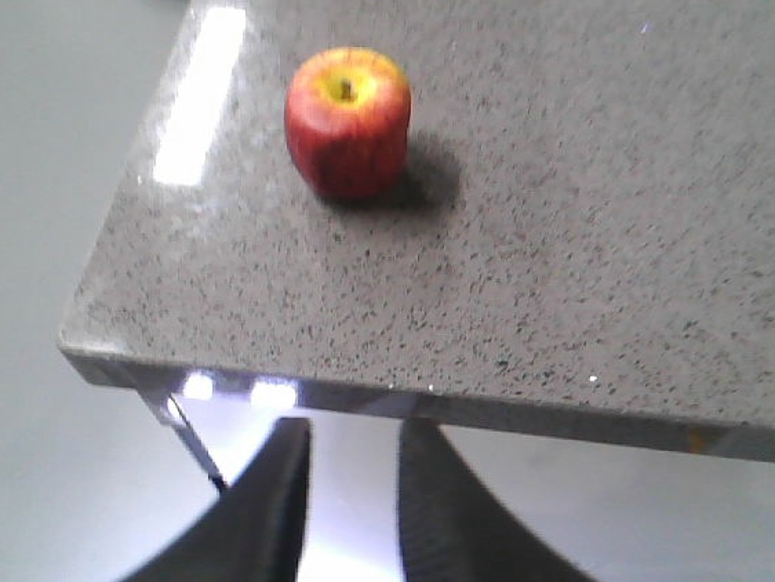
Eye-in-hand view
Prompt: Depth reading at the apple?
Response: Approx. 32.0cm

Prompt: The apple — how wide is it in reality?
Response: Approx. 6.1cm

Prompt: Say the depth of the counter.
Response: Approx. 34.8cm

